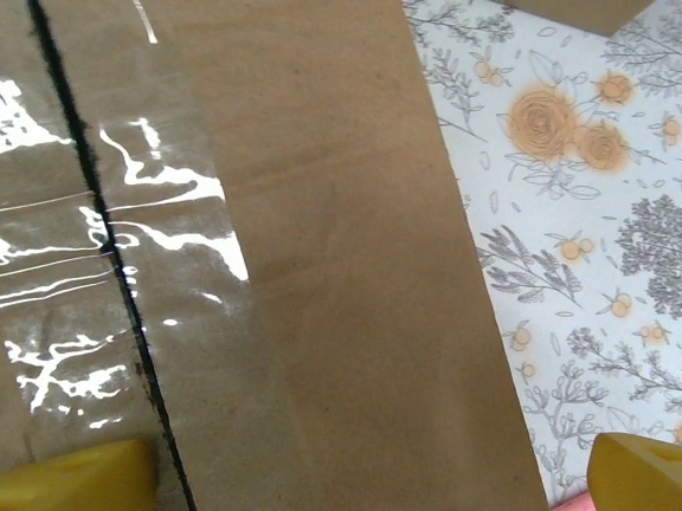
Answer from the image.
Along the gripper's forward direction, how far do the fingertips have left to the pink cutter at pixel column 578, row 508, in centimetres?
11.5 cm
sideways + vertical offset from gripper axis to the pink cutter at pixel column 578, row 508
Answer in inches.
right by 4.8 in; down by 6.2 in
